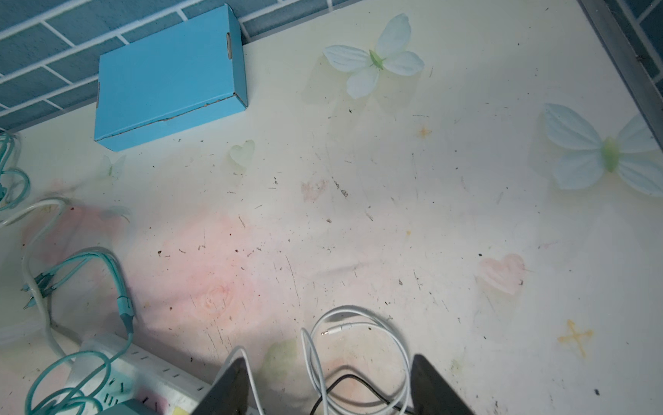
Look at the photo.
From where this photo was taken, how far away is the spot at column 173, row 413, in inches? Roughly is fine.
9in
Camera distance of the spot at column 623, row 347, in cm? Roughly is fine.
20cm
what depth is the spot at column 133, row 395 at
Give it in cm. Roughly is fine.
23cm
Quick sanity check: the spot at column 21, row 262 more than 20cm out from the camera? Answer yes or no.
yes
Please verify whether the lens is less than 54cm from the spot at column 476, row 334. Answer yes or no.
yes
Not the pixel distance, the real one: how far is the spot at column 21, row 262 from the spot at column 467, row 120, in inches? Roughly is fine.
23in
